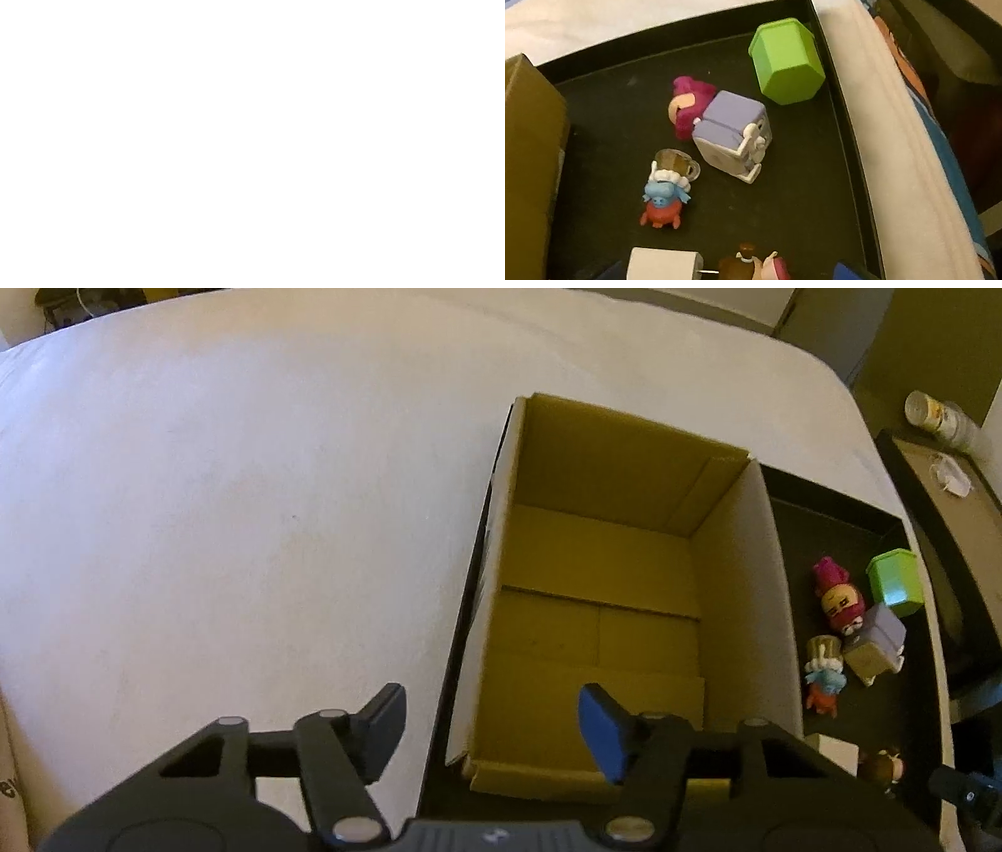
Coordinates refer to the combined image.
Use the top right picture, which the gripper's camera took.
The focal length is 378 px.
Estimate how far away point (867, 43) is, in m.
0.298
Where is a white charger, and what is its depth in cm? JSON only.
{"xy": [663, 278], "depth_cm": 22.9}
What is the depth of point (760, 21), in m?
0.345
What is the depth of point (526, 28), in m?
0.500
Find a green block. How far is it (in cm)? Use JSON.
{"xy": [785, 60], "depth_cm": 26.8}
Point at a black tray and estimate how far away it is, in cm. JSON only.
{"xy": [800, 171], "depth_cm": 26.8}
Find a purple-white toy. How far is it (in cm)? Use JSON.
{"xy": [731, 134], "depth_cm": 24.9}
